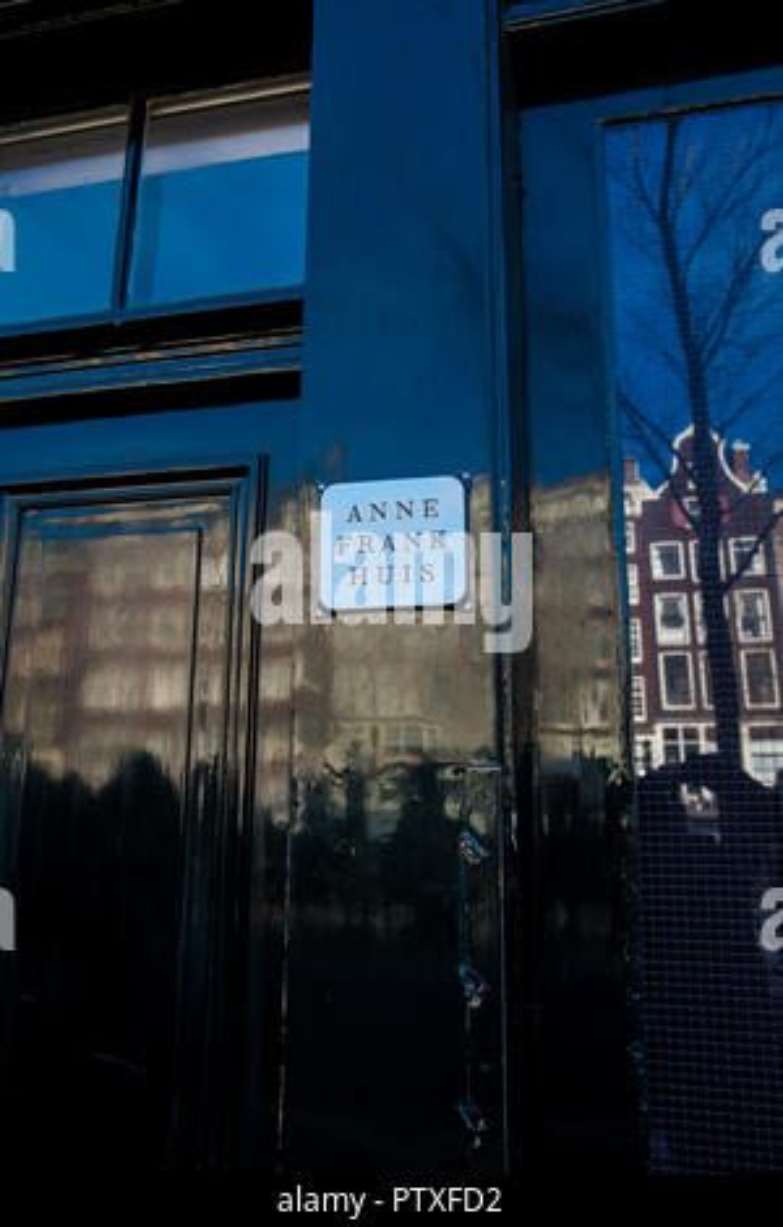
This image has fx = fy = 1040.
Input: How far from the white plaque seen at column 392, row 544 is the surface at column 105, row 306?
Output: Roughly 0.80 meters
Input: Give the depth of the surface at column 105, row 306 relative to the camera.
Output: Roughly 1.91 meters
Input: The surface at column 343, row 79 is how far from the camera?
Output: Roughly 1.69 meters
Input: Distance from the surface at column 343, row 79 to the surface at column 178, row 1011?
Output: Roughly 1.53 meters
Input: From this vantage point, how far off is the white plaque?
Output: Roughly 1.52 meters
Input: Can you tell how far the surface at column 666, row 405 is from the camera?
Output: Roughly 1.57 meters
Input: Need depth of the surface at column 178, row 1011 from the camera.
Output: Roughly 1.64 meters
